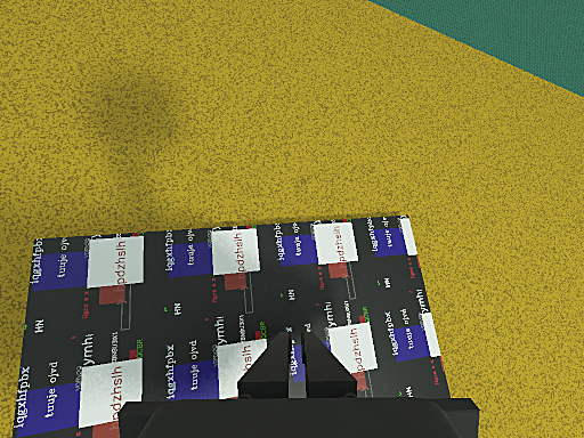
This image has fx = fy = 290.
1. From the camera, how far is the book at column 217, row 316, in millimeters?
170
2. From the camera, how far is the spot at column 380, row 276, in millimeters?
199
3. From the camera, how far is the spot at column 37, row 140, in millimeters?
187
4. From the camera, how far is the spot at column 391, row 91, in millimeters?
263
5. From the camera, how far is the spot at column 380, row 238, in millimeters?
207
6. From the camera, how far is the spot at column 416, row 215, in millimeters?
232
